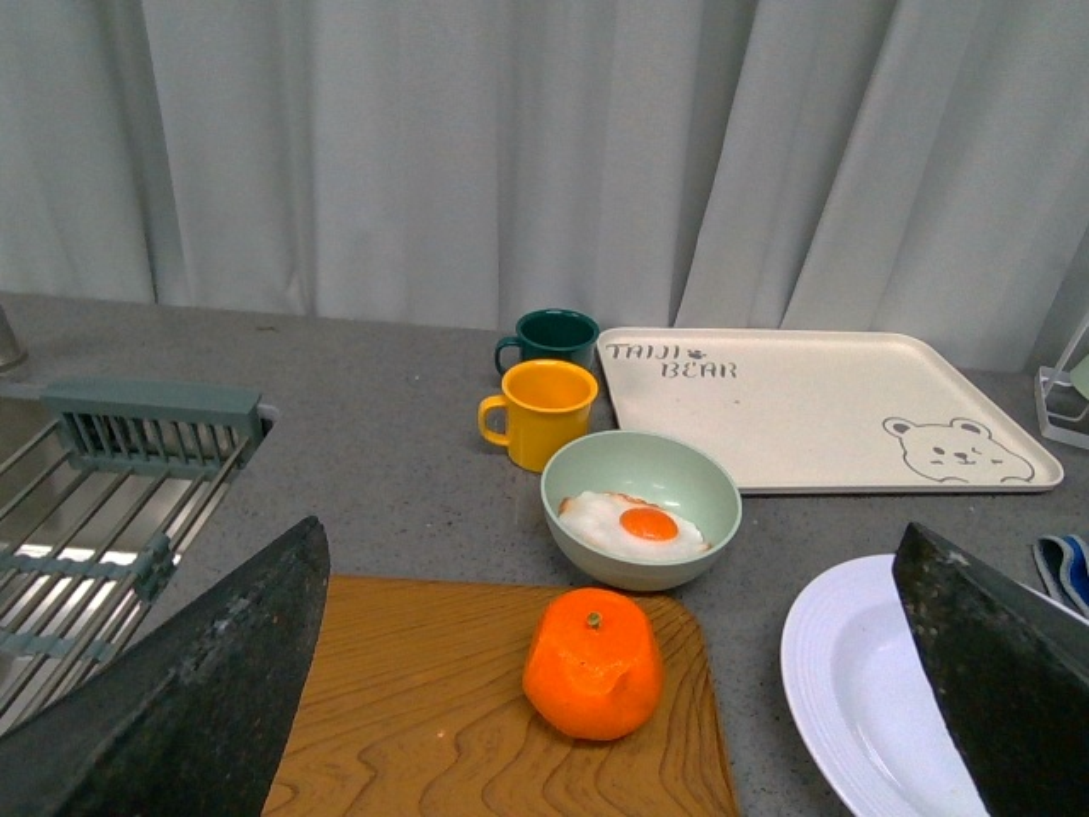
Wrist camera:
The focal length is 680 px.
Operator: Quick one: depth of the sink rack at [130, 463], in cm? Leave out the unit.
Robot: 65
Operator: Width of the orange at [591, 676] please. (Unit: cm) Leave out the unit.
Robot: 7
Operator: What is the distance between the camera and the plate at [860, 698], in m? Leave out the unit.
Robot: 0.39
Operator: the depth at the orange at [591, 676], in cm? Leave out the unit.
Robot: 33
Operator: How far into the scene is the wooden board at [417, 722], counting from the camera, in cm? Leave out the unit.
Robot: 36
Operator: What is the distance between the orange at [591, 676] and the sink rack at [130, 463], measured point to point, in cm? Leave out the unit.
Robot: 54
